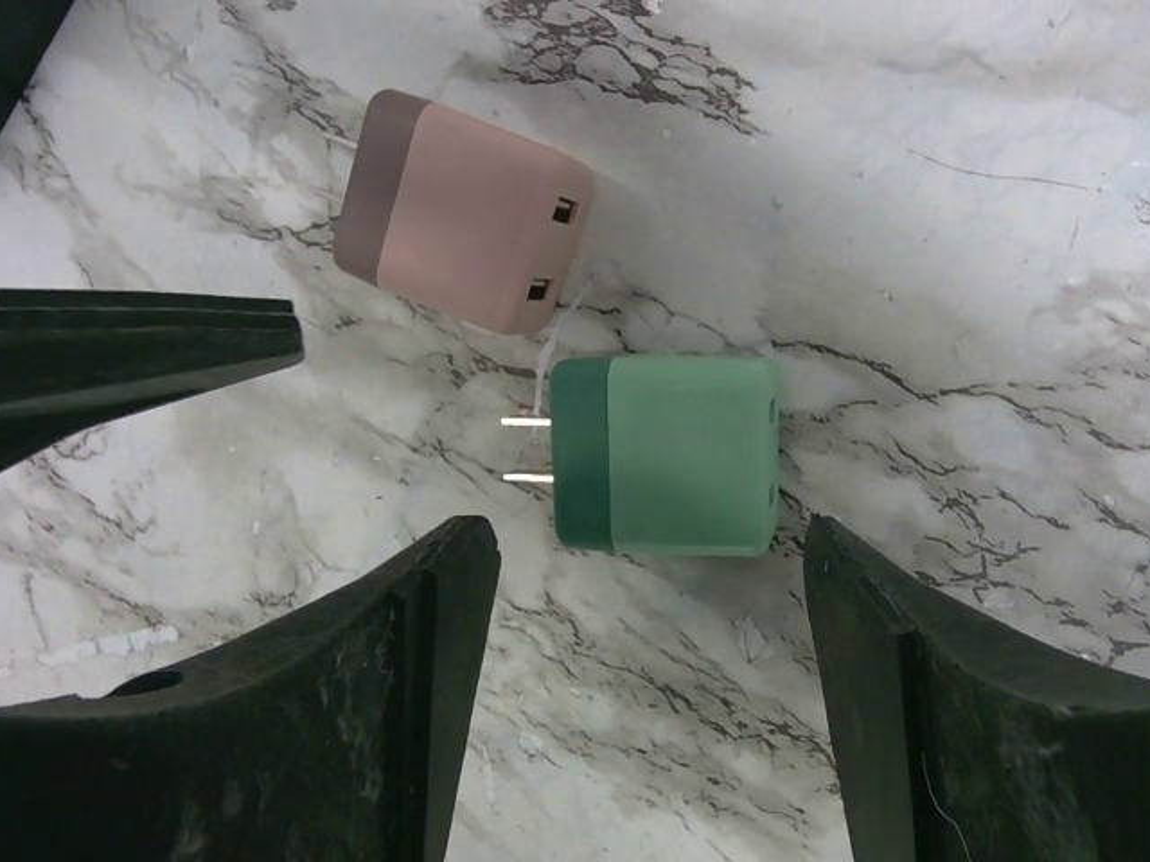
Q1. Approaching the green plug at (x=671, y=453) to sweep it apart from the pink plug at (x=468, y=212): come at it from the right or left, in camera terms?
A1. left

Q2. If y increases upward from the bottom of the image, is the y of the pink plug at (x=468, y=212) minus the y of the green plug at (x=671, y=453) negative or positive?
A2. positive

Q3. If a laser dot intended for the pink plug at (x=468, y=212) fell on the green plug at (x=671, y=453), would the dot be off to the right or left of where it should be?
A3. right

